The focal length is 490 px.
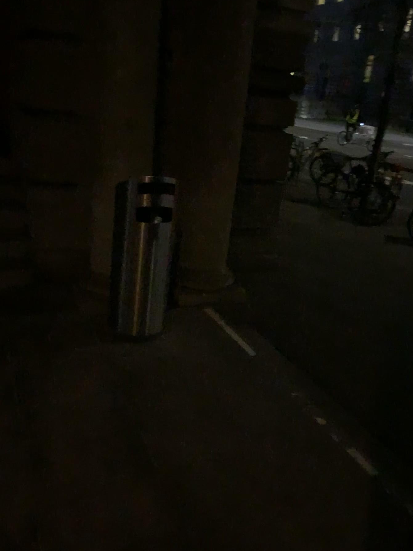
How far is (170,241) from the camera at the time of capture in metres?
3.38

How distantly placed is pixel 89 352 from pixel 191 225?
4.15 ft

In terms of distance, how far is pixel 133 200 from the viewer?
277cm

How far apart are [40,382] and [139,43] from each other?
80.7 inches

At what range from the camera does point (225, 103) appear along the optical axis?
130 inches

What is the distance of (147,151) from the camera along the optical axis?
3226 mm

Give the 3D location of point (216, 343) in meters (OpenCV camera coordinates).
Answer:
(0.07, 0.45, 3.22)

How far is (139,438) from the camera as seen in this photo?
2.24 m

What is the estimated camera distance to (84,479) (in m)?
1.98

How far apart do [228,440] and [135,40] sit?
232 cm

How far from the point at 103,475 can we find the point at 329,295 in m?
3.18

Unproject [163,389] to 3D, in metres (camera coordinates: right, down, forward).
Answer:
(-0.23, 0.61, 2.64)

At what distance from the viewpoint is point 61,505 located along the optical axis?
6.06 ft

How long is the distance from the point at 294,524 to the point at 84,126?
2956mm

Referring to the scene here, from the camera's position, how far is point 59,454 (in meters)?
2.09

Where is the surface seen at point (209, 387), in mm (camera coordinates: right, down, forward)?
(16, 617, 2710)

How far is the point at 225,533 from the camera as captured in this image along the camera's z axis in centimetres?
182

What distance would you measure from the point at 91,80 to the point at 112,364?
1.94 m
